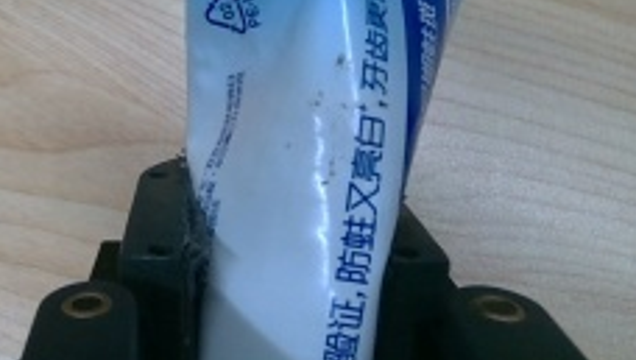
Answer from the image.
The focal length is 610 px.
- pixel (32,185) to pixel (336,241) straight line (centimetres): 12
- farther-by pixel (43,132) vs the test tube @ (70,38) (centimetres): no test tube in view
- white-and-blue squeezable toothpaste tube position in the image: (316,177)
